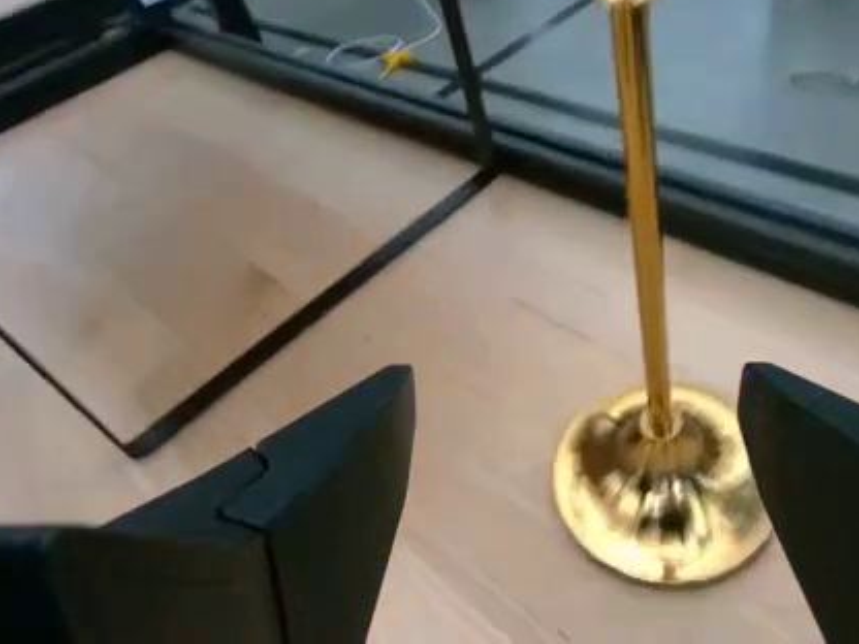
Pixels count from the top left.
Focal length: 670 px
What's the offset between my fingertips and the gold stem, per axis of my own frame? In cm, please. Right: 0.9 centimetres; up: 5.6 centimetres; forward: 2.6 centimetres.
